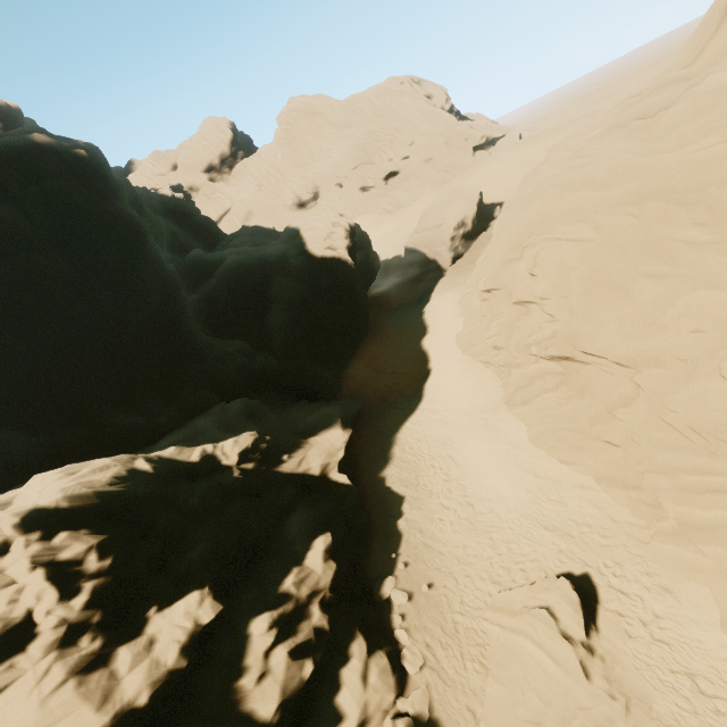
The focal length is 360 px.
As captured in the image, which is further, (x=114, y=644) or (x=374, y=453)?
(x=374, y=453)

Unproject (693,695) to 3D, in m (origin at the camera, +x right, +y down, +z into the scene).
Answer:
(8.65, 8.71, 9.53)

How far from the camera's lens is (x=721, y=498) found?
35.1 ft

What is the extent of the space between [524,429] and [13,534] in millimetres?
19904

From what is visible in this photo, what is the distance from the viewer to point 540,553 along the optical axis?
14133 mm

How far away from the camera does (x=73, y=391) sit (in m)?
20.1

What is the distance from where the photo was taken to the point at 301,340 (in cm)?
3017

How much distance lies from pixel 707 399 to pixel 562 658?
8.78 meters

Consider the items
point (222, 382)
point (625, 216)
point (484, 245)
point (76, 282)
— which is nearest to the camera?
point (625, 216)

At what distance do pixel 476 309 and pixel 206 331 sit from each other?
22.3 meters

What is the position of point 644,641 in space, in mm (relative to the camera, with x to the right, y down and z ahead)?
(8339, 8238, 10781)

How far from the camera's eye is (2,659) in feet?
31.4

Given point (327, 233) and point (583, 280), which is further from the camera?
point (327, 233)

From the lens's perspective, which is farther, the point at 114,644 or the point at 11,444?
the point at 11,444

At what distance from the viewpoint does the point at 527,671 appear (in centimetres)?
1069

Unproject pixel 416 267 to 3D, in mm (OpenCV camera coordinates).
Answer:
(6307, -11462, 43406)

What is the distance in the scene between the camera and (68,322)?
2045 centimetres

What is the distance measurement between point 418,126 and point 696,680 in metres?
70.7

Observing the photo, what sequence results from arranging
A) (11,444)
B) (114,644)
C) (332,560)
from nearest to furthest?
(114,644) → (332,560) → (11,444)

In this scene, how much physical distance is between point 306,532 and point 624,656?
37.0ft

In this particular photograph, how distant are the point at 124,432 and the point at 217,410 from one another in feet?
16.9

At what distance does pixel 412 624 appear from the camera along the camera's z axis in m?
13.6

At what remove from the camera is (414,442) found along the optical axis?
22.7m
